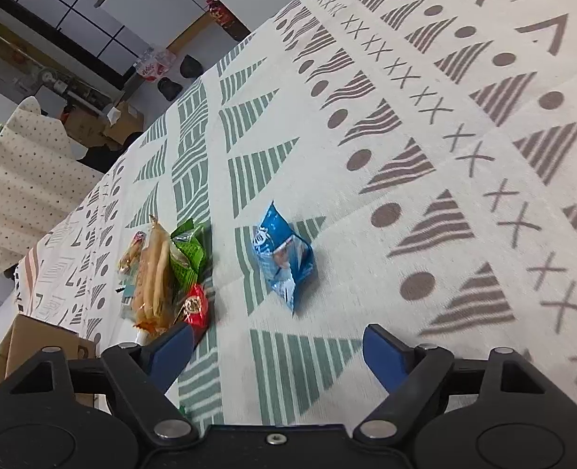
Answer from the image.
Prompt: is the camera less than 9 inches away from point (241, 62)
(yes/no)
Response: no

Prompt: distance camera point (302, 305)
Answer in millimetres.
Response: The z-distance from the camera to point (302, 305) is 201 millimetres.

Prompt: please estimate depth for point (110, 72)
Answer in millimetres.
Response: Point (110, 72) has a depth from the camera of 2792 millimetres.

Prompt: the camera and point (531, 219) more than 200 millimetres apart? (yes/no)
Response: no

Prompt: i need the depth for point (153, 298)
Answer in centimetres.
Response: The estimated depth of point (153, 298) from the camera is 24.0 centimetres.

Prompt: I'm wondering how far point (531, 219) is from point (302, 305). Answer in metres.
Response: From point (302, 305) to point (531, 219) it is 0.134 metres.

